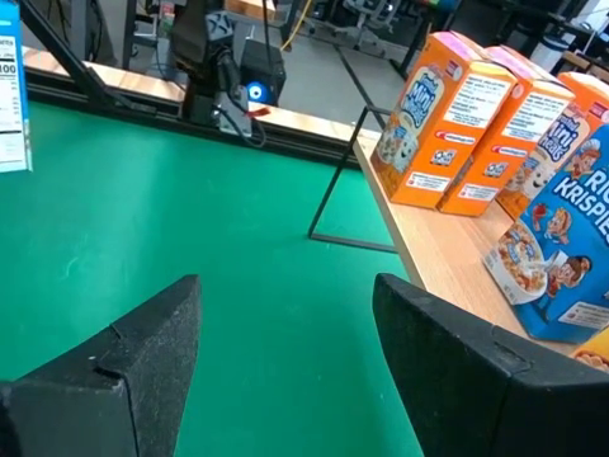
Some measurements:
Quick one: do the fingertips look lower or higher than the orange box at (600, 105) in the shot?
lower
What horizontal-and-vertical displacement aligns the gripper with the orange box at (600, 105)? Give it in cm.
right by 25.6cm / up by 3.3cm
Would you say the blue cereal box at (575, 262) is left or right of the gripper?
right
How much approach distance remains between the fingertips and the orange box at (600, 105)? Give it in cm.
24.0cm
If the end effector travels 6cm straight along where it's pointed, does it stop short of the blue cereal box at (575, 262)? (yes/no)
yes
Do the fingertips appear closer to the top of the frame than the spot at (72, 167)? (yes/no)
no
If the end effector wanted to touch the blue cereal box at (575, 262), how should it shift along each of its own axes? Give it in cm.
right by 17.7cm / down by 4.9cm / forward by 12.7cm
